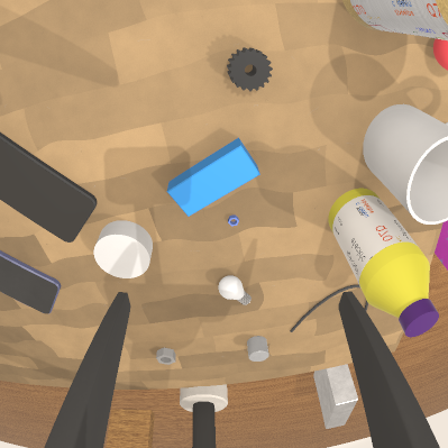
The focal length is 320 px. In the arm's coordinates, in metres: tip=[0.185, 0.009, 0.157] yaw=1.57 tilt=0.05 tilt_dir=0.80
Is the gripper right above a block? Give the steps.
Block: at (213, 177)
Where the gripper would land: (222, 170)
Error right in the picture ≈ -0.007 m
Error up in the picture ≈ -0.007 m
Picture right, in the arm's axes = (cos(yaw), sin(yaw)) = (cos(1.57), sin(1.57)) = (0.001, 1.000)
Picture up, in the arm's axes = (-sin(yaw), cos(yaw)) = (-1.000, 0.001)
Move = error right · picture right + error up · picture up = -0.007 · (0.001, 1.000) + (-0.007) · (-1.000, 0.001) = (0.007, -0.007) m
Goal = tip + move = (0.185, 0.009) + (0.007, -0.007) = (0.192, 0.002) m
Distance to move = √(0.007² + (-0.007)²) = 0.010 m
Lined up (within 0.02 m)? 0.010 < 0.02, so yes
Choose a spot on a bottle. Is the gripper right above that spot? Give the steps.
Bottle: at (384, 259)
Where the gripper would land: (222, 170)
Error right in the picture ≈ 0.124 m
Error up in the picture ≈ -0.035 m
Picture right, in the arm's axes = (cos(yaw), sin(yaw)) = (cos(1.57), sin(1.57)) = (0.001, 1.000)
Picture up, in the arm's axes = (-sin(yaw), cos(yaw)) = (-1.000, 0.001)
Move = error right · picture right + error up · picture up = 0.124 · (0.001, 1.000) + (-0.035) · (-1.000, 0.001) = (0.035, 0.124) m
Goal = tip + move = (0.185, 0.009) + (0.035, 0.124) = (0.220, 0.133) m
Distance to move = √(0.035² + 0.124²) = 0.129 m
Lined up (within 0.02 m)? 0.129 ≥ 0.02, so no
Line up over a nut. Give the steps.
Nut: at (234, 222)
Where the gripper would land: (222, 170)
Error right in the picture ≈ 0.014 m
Error up in the picture ≈ -0.066 m
Picture right, in the arm's axes = (cos(yaw), sin(yaw)) = (cos(1.57), sin(1.57)) = (0.001, 1.000)
Picture up, in the arm's axes = (-sin(yaw), cos(yaw)) = (-1.000, 0.001)
Move = error right · picture right + error up · picture up = 0.014 · (0.001, 1.000) + (-0.066) · (-1.000, 0.001) = (0.066, 0.014) m
Goal = tip + move = (0.185, 0.009) + (0.066, 0.014) = (0.251, 0.023) m
Distance to move = √(0.066² + 0.014²) = 0.067 m
Lined up to begin with (within 0.02 m)? 0.067 ≥ 0.02, so no
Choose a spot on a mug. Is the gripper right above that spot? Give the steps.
Mug: at (438, 173)
Where the gripper would land: (222, 170)
Error right in the picture ≈ 0.210 m
Error up in the picture ≈ 0.010 m
Picture right, in the arm's axes = (cos(yaw), sin(yaw)) = (cos(1.57), sin(1.57)) = (0.001, 1.000)
Picture up, in the arm's axes = (-sin(yaw), cos(yaw)) = (-1.000, 0.001)
Move = error right · picture right + error up · picture up = 0.210 · (0.001, 1.000) + 0.010 · (-1.000, 0.001) = (-0.010, 0.210) m
Goal = tip + move = (0.185, 0.009) + (-0.010, 0.210) = (0.175, 0.219) m
Distance to move = √((-0.010)² + 0.210²) = 0.210 m
Lined up (within 0.02 m)? 0.210 ≥ 0.02, so no
